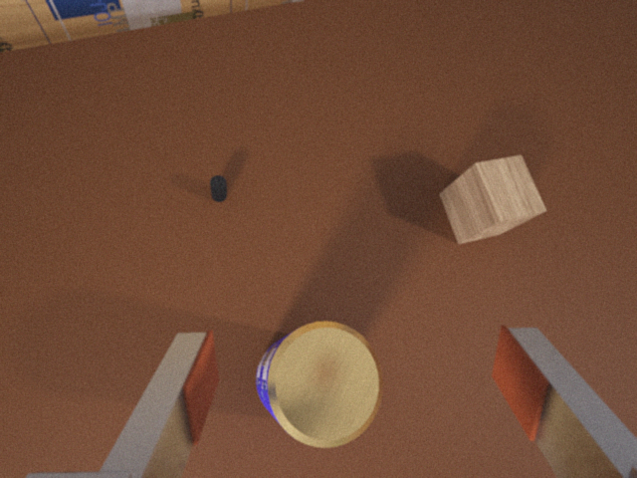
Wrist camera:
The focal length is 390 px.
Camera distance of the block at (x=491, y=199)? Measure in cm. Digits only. 34.2
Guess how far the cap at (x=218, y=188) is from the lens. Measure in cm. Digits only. 33.5
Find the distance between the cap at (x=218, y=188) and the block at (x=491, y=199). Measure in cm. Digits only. 23.9
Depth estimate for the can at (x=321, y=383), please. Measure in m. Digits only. 0.211
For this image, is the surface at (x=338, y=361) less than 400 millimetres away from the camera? Yep
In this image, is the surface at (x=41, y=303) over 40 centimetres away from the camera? Nope
